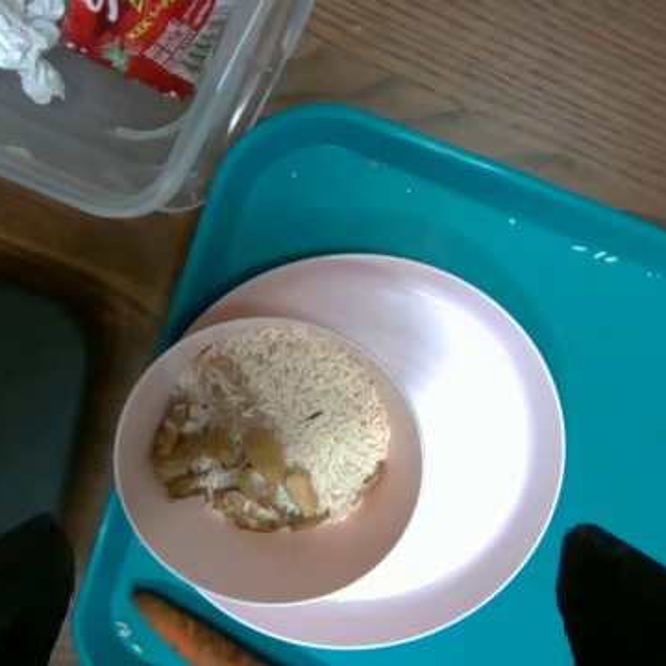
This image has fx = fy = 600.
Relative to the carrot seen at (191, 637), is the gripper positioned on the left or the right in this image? right
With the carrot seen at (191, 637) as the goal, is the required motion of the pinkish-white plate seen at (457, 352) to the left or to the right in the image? left
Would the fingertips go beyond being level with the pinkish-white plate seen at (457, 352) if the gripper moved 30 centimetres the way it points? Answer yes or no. yes
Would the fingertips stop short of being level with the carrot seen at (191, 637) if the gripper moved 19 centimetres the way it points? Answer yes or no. no
